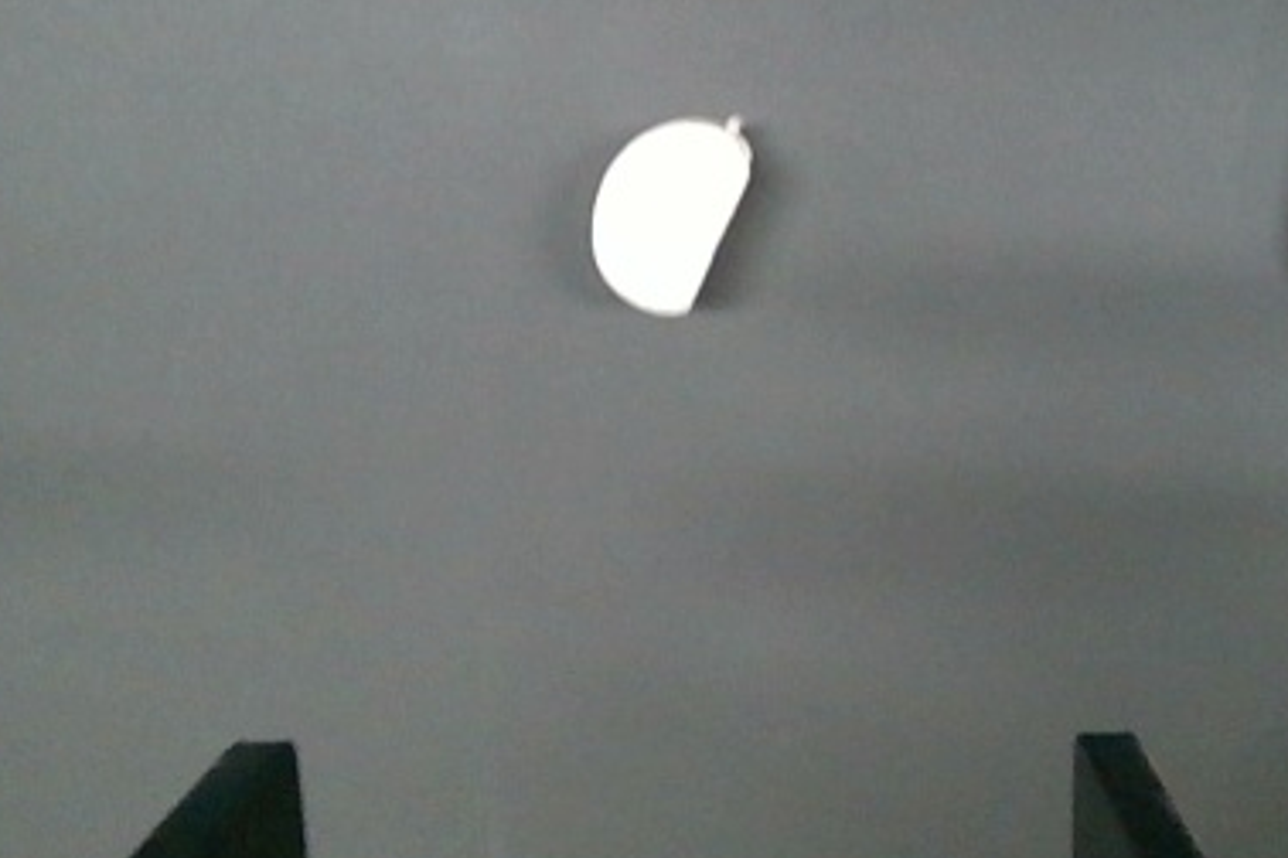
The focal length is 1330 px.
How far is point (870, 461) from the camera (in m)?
0.477
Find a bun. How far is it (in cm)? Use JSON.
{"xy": [669, 216], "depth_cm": 42.5}
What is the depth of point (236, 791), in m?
0.139
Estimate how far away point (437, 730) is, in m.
0.503
